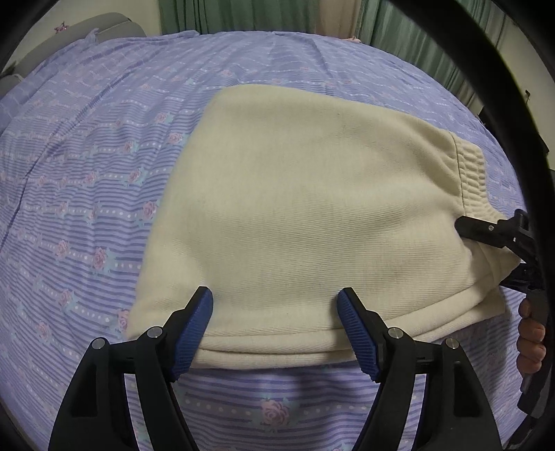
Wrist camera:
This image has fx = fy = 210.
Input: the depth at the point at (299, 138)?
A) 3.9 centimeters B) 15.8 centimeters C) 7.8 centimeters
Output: B
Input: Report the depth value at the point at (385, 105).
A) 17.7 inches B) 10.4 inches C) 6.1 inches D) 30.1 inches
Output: B
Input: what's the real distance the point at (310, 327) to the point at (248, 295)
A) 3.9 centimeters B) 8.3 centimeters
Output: A
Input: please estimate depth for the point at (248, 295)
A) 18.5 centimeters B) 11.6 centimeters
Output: B
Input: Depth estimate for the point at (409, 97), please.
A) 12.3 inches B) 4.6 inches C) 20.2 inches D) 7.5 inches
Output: A
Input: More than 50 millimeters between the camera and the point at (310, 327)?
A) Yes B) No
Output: A
